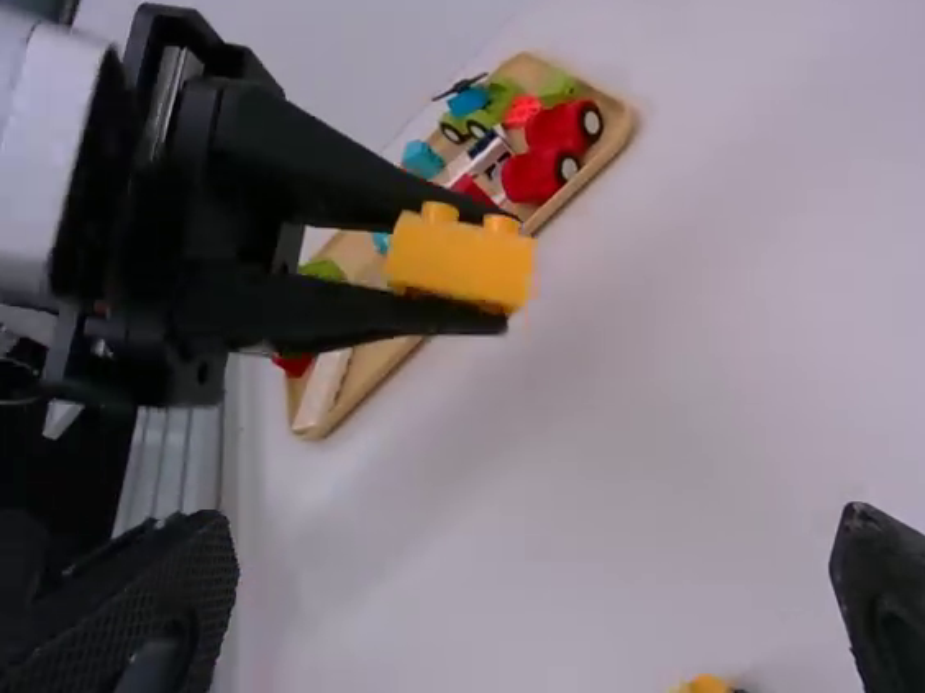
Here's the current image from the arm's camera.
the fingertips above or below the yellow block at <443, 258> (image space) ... below
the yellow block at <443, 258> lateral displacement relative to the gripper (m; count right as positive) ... -0.020
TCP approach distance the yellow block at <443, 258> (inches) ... 2.7
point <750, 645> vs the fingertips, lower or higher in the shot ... lower
